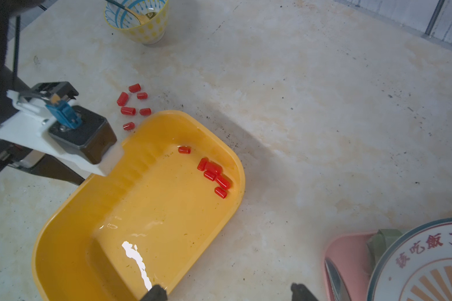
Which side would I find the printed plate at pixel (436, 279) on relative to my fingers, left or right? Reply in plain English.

With respect to the fingers, the printed plate at pixel (436, 279) is located on the right.

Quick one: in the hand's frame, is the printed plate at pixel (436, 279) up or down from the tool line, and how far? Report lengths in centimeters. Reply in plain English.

For the arm to point straight at the printed plate at pixel (436, 279), its up/down shift in the gripper's own frame is 8.7 cm down.

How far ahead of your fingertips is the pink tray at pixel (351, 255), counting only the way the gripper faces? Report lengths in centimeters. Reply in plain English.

Along the tool axis, the pink tray at pixel (351, 255) sits beyond the tool tip by 10.4 cm.

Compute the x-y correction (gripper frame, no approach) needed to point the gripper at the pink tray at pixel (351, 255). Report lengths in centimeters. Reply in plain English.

The sideways and vertical offset from the gripper's axis to the pink tray at pixel (351, 255) is 14.2 cm to the right and 8.9 cm down.

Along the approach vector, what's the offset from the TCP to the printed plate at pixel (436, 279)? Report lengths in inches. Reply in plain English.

To be level with the printed plate at pixel (436, 279), the gripper must still advance 2.9 in.

